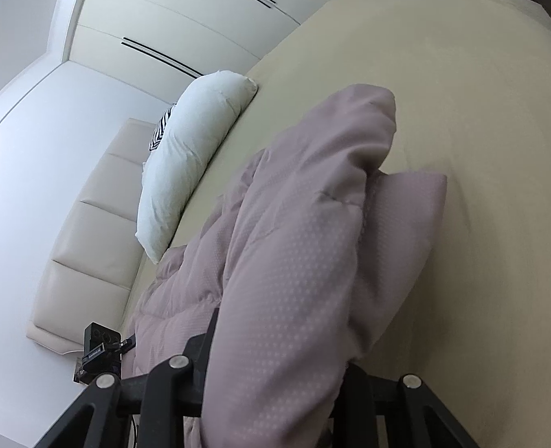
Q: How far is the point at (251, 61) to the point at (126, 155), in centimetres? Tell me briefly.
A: I get 124.5 centimeters.
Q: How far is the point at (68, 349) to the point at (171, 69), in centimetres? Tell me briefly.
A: I get 228.2 centimeters.
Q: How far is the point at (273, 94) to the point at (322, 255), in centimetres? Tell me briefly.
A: I get 75.3 centimeters.
